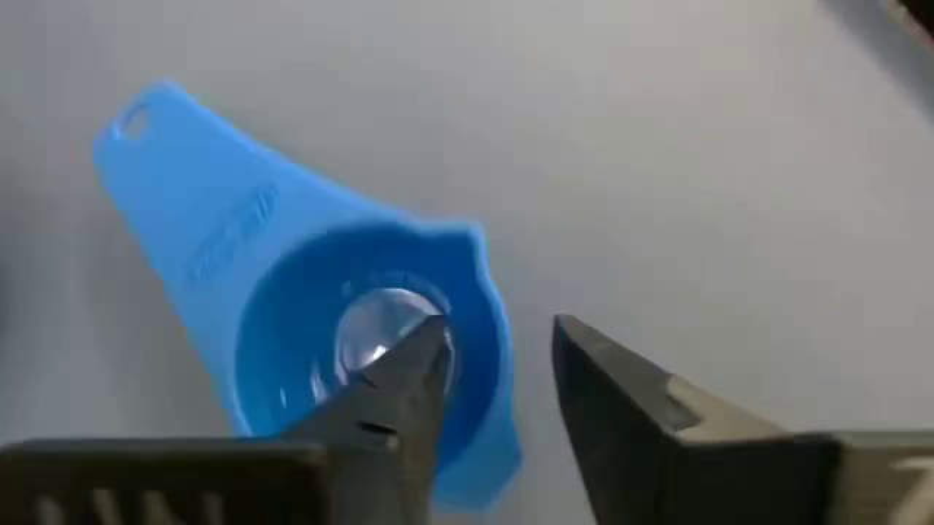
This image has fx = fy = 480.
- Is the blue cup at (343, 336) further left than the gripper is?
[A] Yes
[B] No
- [A] Yes
